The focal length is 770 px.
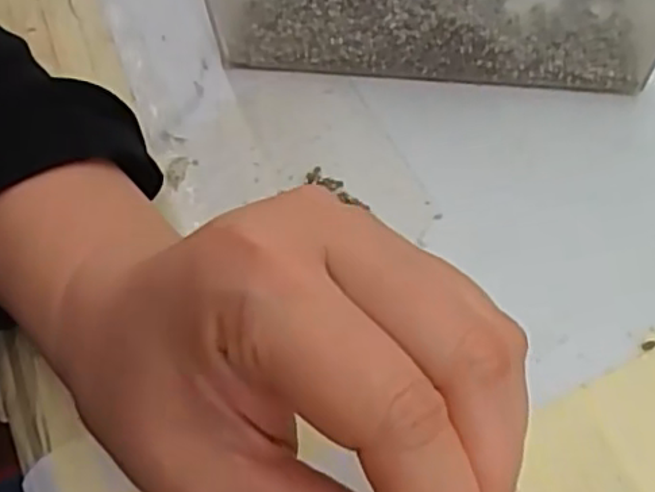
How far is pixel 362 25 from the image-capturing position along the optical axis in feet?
1.01

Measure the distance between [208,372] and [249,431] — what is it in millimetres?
16

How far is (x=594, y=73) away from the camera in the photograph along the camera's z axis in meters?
0.30

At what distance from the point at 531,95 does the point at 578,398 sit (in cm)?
12.4

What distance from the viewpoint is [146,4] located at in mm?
346

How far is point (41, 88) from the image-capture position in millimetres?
250

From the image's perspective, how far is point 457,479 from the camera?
0.454ft

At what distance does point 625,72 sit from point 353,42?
0.11 m

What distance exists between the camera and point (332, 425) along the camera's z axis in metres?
0.14

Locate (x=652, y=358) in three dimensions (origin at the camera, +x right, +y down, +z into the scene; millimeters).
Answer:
(104, 35, 254)

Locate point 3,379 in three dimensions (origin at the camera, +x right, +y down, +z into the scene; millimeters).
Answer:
(-109, 43, 263)

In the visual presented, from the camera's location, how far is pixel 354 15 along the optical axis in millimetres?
308

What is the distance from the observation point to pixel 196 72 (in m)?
0.32

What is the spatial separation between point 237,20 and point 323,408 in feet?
0.72

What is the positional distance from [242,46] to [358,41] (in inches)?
1.93

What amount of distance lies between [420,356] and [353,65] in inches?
7.58

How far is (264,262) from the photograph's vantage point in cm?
14.2

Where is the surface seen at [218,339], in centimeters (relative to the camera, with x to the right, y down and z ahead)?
(-2.1, 1.7, 14.8)
